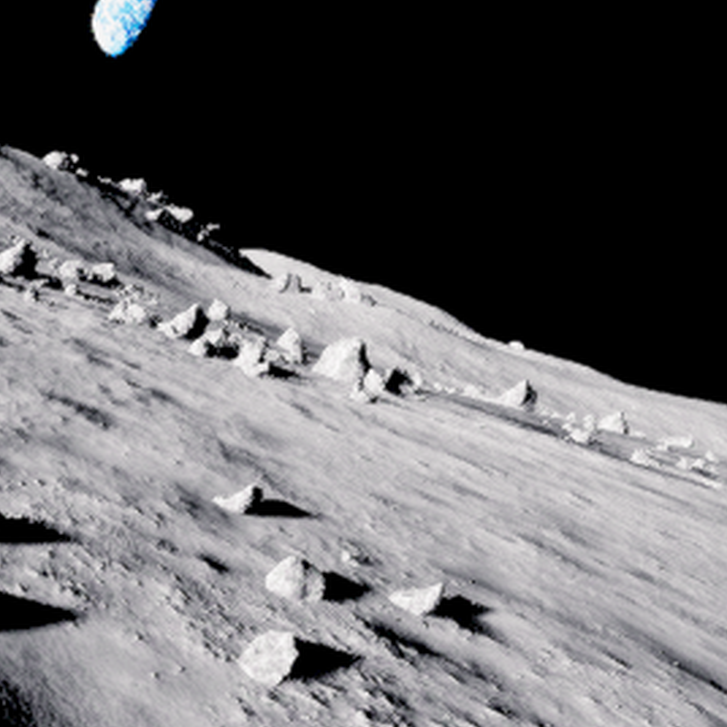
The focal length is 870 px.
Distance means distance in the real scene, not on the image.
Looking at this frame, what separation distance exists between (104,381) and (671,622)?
7761mm

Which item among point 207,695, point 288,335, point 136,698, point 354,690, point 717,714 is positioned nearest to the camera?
point 136,698

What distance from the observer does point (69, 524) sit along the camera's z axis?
592 cm

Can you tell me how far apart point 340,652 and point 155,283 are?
6734 cm

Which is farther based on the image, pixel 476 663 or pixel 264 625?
pixel 476 663

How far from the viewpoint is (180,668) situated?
4403mm

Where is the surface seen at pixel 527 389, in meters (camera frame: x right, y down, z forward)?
(6.41, 1.25, 38.10)

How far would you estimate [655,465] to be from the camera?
798 inches

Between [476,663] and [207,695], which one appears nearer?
[207,695]

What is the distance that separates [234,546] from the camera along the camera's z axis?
22.0 ft

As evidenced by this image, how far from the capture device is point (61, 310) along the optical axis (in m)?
21.1

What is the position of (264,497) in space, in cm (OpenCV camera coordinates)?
(-101, 135, 850)

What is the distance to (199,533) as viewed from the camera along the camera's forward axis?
6727 mm

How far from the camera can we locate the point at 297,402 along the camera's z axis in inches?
615

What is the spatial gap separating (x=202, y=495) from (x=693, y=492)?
12.7m

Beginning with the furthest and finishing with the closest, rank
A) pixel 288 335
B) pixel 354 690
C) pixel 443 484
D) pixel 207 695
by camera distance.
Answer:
pixel 288 335, pixel 443 484, pixel 354 690, pixel 207 695

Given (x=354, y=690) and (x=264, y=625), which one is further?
(x=264, y=625)

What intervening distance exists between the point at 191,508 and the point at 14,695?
3.74 m

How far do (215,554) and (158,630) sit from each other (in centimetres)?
161

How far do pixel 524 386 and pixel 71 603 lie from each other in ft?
112

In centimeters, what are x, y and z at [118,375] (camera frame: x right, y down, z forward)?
(-383, 21, 1299)

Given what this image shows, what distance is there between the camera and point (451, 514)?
1045 centimetres

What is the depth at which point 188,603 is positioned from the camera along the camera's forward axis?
5.28 meters
